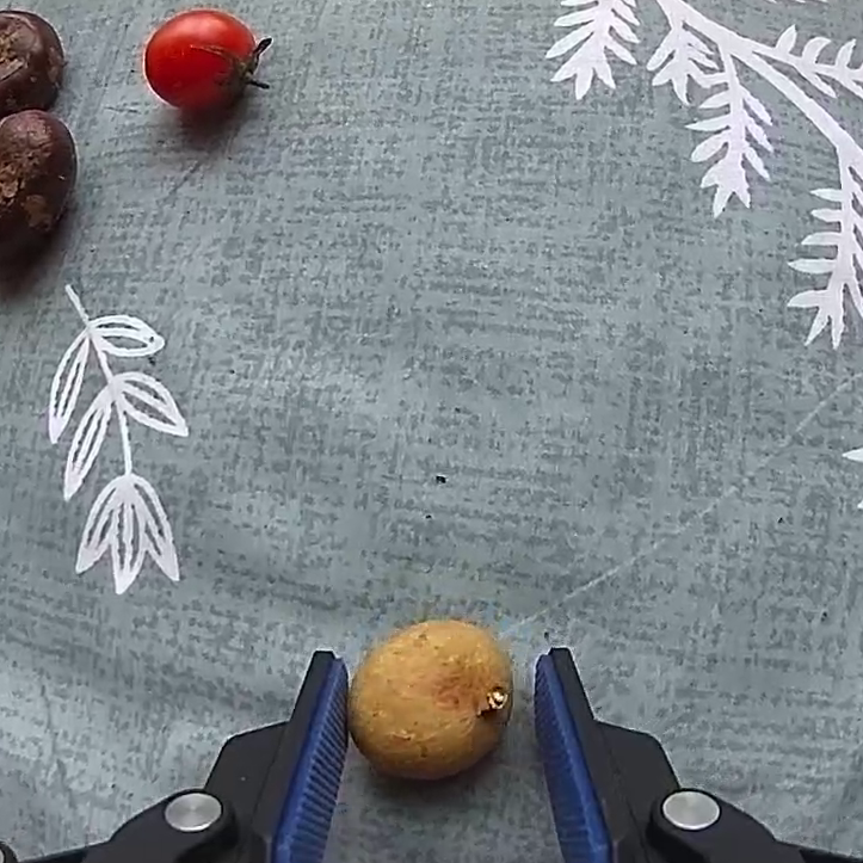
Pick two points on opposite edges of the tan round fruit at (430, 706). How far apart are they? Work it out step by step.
True span ≈ 2.7 cm
Edge pixels: (430, 621), (430, 778)
Span in the image = 778 - 621 = 157 px
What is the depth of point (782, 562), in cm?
12.5
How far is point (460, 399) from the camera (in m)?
0.141
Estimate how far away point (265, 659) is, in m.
0.139
